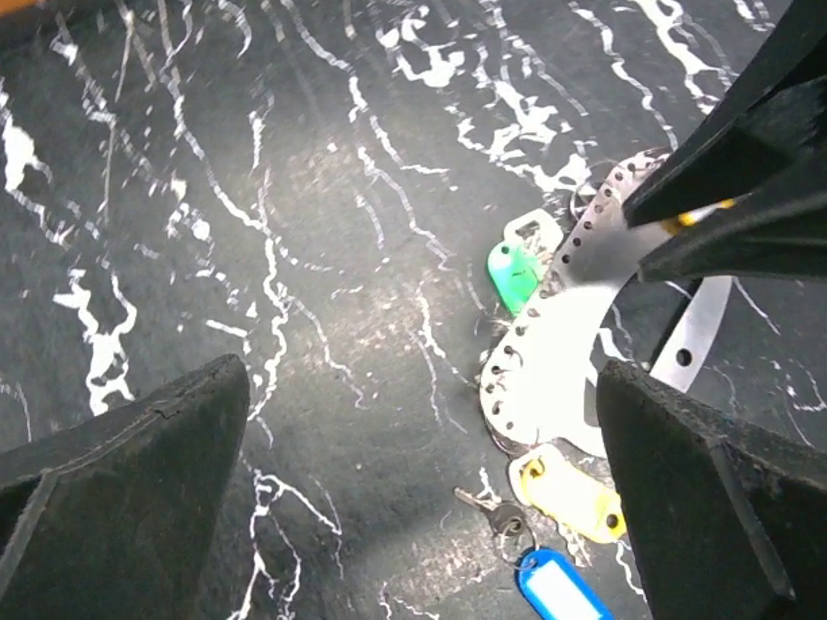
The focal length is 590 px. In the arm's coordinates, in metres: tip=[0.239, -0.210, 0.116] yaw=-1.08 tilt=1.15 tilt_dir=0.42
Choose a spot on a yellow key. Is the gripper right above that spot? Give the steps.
Yellow key: pixel (553, 488)
Where the gripper would land: (385, 406)
Error right in the image ≈ 0.072 m
Error up in the image ≈ -0.034 m
Image right, in the arm's axes = (cos(yaw), sin(yaw)) = (cos(-1.08), sin(-1.08)) = (0.471, -0.882)
Image up, in the arm's axes = (-sin(yaw), cos(yaw)) = (0.882, 0.471)
Move = error right × image right + error up × image up = 0.072 × (0.471, -0.882) + (-0.034) × (0.882, 0.471) = (0.004, -0.080) m
Goal = tip + move = (0.239, -0.210) + (0.004, -0.080) = (0.243, -0.290) m
Distance to move = √(0.004² + (-0.080)²) = 0.080 m
Lined up (within 0.02 m)? 0.080 ≥ 0.02, so no
